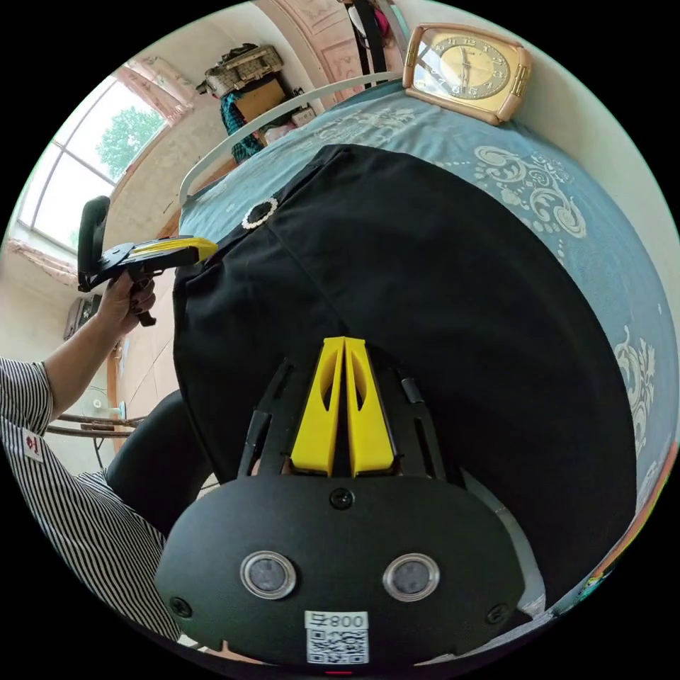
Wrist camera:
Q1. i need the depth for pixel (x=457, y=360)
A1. 18.5 centimetres.

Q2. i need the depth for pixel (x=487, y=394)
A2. 16.9 centimetres.

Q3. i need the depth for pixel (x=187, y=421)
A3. 28.4 centimetres.

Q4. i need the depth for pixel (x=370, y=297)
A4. 22.5 centimetres.

